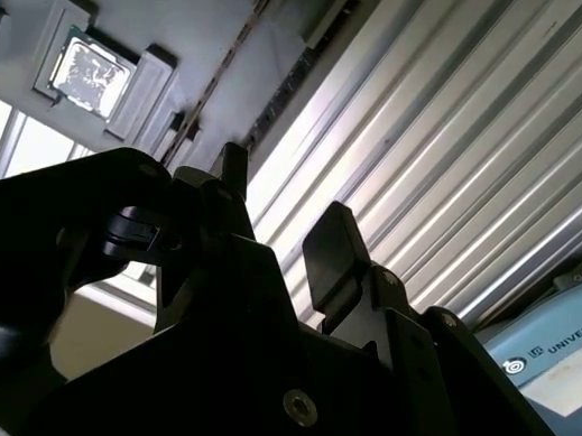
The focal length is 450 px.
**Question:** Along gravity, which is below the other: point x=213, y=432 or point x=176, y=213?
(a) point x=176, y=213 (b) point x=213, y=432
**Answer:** (a) point x=176, y=213

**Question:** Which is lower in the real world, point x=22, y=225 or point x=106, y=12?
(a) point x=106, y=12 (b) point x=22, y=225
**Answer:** (a) point x=106, y=12

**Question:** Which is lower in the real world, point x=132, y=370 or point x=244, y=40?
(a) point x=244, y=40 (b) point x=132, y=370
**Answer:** (a) point x=244, y=40

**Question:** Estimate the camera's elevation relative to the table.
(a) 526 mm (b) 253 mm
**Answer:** (b) 253 mm

